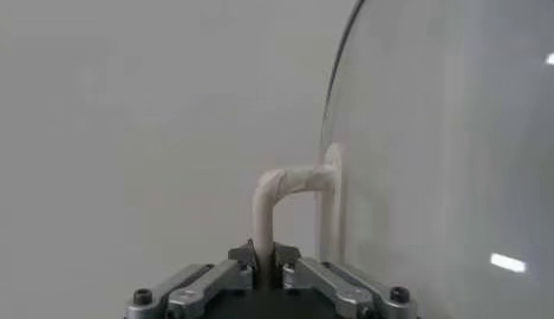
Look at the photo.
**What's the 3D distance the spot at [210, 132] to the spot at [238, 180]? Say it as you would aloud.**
seven centimetres

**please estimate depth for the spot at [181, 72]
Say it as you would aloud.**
fifty-two centimetres

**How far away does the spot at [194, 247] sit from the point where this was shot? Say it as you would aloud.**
fifty-four centimetres

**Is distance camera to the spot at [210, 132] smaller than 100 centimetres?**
yep

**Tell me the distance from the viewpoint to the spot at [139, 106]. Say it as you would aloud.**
fifty-two centimetres

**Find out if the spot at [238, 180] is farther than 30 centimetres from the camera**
yep

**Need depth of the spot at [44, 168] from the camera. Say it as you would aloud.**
fifty-three centimetres

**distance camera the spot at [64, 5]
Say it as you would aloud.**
fifty-one centimetres

